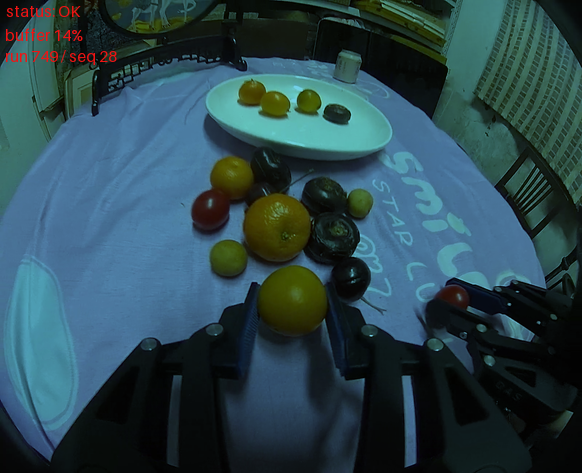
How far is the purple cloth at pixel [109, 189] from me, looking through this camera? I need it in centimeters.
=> 16.9 cm
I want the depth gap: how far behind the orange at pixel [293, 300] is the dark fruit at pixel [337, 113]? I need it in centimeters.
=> 18.4 cm
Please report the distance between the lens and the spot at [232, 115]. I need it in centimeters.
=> 26.1 cm
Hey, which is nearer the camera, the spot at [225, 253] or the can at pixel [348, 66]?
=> the spot at [225, 253]
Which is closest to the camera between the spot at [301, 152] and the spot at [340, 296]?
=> the spot at [340, 296]
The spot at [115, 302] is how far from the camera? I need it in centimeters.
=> 11.5 cm
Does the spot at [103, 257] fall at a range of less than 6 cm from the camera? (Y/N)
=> N
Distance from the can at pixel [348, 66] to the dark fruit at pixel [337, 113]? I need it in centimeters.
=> 31.7 cm
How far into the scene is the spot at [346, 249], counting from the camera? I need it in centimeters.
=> 15.5 cm
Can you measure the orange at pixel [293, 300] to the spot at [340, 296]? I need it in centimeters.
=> 5.0 cm
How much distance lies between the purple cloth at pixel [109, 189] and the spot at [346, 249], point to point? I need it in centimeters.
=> 23.1 cm
